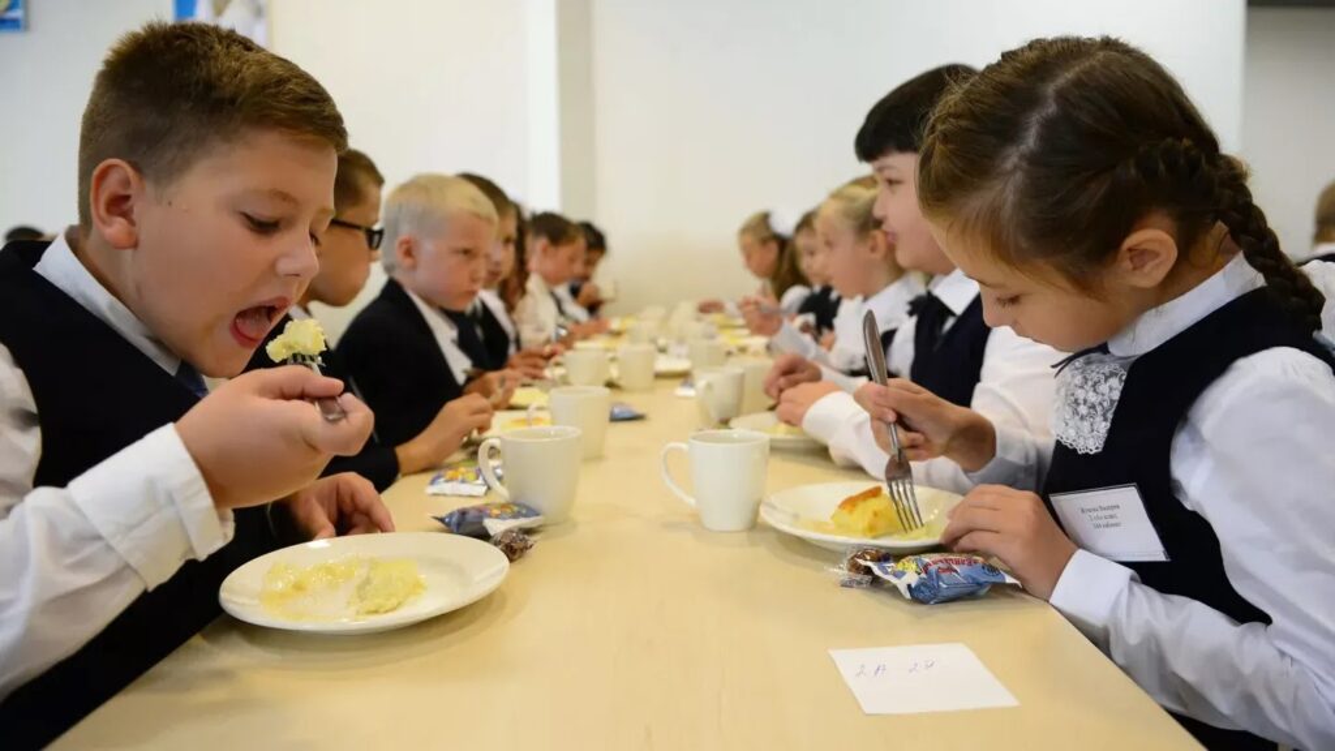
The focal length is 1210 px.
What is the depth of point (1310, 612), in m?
0.736
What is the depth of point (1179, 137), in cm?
80.5
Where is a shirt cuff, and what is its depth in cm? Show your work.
Pixel: (153, 506)
Opposite edges: (103, 462), (209, 554)
Span in the image = sqrt((209 - 103)**2 + (554 - 462)**2) = 140 px
True span ~ 7.7 cm
Distance = focal length * true span / span in the image = 1210 * 7.7 / 140 = 66.5 cm
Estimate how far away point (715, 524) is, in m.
0.957
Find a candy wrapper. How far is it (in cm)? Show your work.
Pixel: (940, 576)
Opposite edges: (867, 567), (1018, 583)
Span in the image = sqrt((1018 - 867)**2 + (583 - 567)**2) = 152 px
True span ~ 10.0 cm
Distance = focal length * true span / span in the image = 1210 * 10.0 / 152 = 79.6 cm
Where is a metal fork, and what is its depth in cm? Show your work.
Pixel: (897, 458)
Opposite edges: (868, 310), (910, 530)
Span in the image = sqrt((910 - 868)**2 + (530 - 310)**2) = 224 px
True span ~ 17.5 cm
Distance = focal length * true span / span in the image = 1210 * 17.5 / 224 = 94.5 cm
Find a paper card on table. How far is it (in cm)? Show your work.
Pixel: (921, 679)
Opposite edges: (840, 673), (1013, 696)
Span in the image = sqrt((1013 - 840)**2 + (696 - 673)**2) = 175 px
True span ~ 9.9 cm
Distance = focal length * true span / span in the image = 1210 * 9.9 / 175 = 68.5 cm
